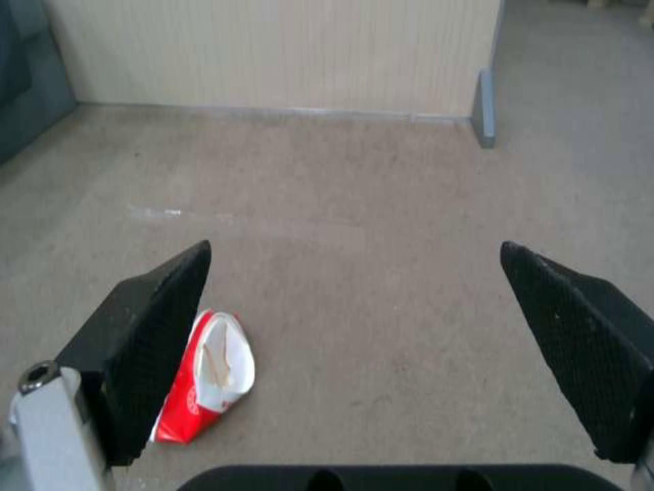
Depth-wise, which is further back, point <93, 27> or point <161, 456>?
point <93, 27>

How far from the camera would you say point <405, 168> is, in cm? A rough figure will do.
about 83 centimetres

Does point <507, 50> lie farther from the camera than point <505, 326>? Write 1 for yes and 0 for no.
1

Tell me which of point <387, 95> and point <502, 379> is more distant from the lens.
point <387, 95>

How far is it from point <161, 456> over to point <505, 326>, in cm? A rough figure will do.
about 51 centimetres

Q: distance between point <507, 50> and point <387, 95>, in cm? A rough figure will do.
about 86 centimetres

